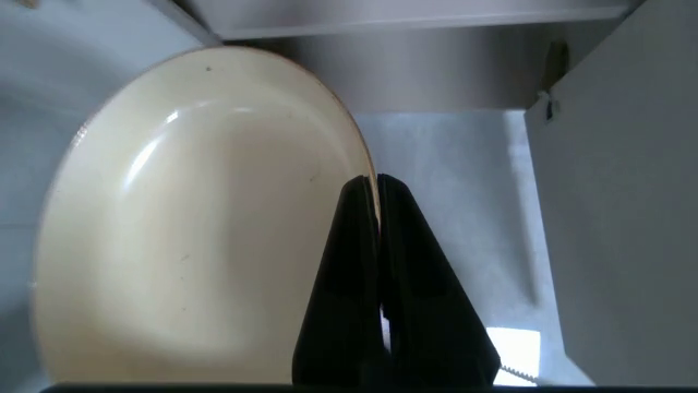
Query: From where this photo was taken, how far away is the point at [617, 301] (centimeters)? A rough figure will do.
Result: 36 centimeters
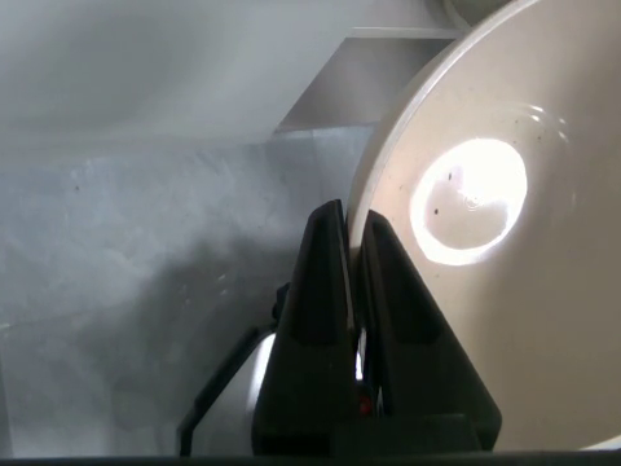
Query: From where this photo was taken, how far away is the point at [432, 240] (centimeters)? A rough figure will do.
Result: 17 centimeters
